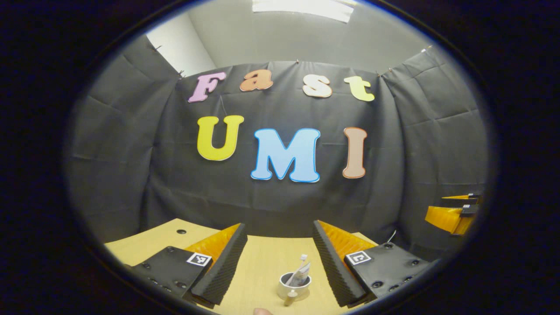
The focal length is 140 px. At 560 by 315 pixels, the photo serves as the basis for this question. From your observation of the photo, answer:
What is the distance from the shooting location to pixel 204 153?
0.701 metres

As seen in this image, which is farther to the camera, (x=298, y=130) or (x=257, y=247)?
(x=298, y=130)

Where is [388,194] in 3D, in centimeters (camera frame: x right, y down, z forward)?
(61.8, 21.4, 60.7)

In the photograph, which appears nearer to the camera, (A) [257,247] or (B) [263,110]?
(A) [257,247]

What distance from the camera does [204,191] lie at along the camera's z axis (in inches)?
27.07

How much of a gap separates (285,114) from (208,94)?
55.4 centimetres

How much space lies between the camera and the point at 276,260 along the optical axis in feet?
1.445

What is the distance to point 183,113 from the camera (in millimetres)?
727

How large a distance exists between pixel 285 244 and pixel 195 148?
0.779 meters

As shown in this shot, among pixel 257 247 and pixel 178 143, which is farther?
pixel 178 143

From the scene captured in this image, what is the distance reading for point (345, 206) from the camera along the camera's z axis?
685 mm

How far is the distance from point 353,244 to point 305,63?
1074 millimetres

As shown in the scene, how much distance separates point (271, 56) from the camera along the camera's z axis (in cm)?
128.8

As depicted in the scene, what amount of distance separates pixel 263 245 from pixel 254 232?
124 millimetres

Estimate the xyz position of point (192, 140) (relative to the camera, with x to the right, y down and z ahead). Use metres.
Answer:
(-0.531, -0.139, 0.712)

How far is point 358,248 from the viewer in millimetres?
66

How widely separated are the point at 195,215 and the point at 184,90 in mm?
996

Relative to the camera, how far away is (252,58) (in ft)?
4.360

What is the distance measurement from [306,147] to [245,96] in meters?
0.488

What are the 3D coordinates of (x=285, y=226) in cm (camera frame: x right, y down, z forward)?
(2.4, 39.9, 67.8)

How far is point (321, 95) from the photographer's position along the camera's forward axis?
70.7cm
